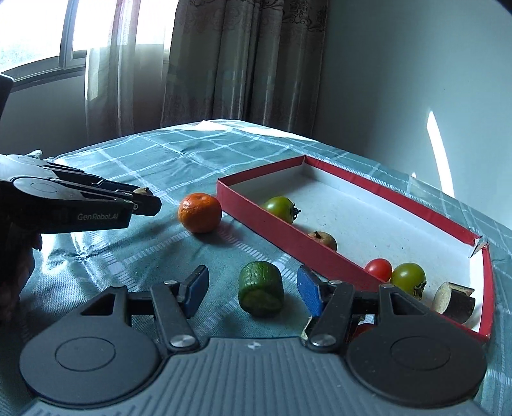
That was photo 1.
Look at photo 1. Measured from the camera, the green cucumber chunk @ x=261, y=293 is 0.15 metres away.
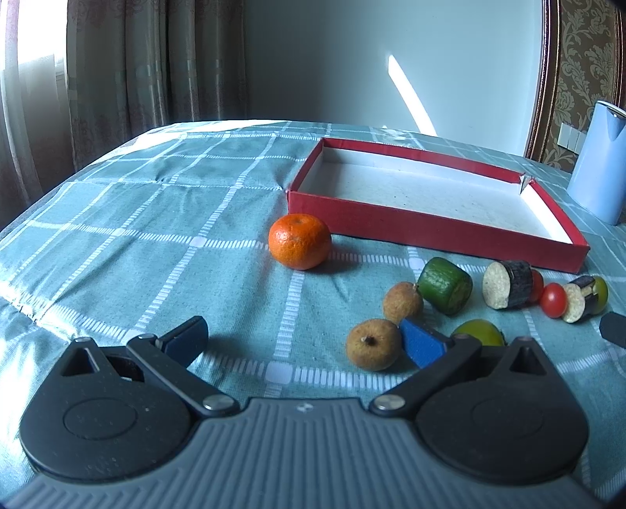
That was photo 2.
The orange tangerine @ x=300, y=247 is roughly 0.04 metres across.
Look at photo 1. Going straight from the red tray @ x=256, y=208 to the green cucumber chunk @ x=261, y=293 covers 0.09 metres.
